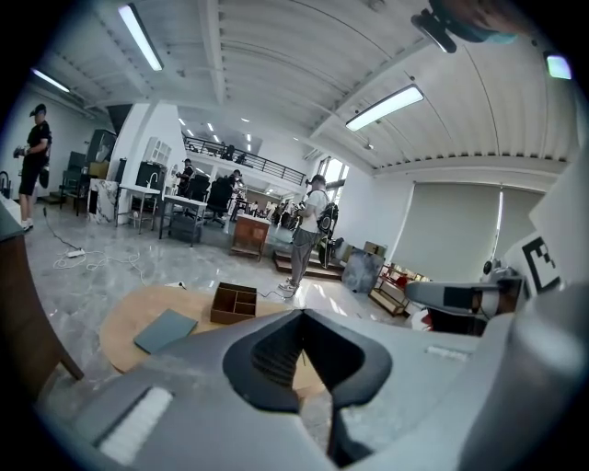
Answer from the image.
Tell me if the point at (352, 178) is nearer to the camera than 5 metres.
=> Yep.
Estimate depth: the point at (370, 281). (in metres) Just the number.
=> 2.37
Tell me how far it is between the point at (173, 232) and the point at (352, 178). (in metres) Just the number.
=> 4.59
Tell which is farther away: the point at (217, 185) or the point at (173, 232).
=> point at (217, 185)
Determine the distance from the point at (286, 293) to the point at (217, 185). (in metres) Just the number.
=> 2.85
Work out which of the point at (416, 209) and the point at (286, 293) is closer to the camera.
=> point at (286, 293)
How far away from the viewer does the point at (387, 144) sit? (in metres) Just the number.
=> 1.93
